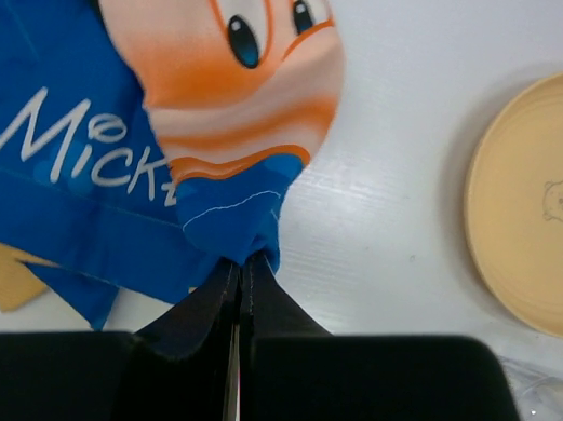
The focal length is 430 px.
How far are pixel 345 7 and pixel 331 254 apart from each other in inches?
6.95

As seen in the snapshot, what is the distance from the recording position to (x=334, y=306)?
310 millimetres

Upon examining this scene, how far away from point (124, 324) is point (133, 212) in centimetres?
7.8

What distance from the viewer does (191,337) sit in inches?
2.94

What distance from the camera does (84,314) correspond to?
0.265m

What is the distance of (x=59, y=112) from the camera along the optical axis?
10.09 inches

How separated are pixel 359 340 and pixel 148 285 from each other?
0.833ft

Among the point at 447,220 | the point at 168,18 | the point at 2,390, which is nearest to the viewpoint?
the point at 2,390

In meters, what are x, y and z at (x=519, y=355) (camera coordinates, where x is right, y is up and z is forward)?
(0.182, -0.112, 0.337)

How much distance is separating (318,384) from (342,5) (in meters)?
0.315

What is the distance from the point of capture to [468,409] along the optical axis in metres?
0.031

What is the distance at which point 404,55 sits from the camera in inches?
12.26

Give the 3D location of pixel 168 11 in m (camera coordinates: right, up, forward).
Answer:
(-0.060, 0.106, 0.221)

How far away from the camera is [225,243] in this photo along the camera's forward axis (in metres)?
0.146

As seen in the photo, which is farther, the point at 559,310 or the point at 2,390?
the point at 559,310

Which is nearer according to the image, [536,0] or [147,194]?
[147,194]

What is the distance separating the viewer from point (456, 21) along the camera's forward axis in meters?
0.318

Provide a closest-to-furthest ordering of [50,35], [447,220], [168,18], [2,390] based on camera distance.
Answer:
[2,390] → [168,18] → [50,35] → [447,220]

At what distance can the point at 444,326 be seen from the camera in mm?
325

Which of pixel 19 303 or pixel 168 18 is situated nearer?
pixel 168 18

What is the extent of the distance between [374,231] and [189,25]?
0.186m

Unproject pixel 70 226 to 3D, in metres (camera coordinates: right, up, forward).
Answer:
(-0.133, -0.010, 0.262)

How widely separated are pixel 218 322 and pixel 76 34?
24.9cm
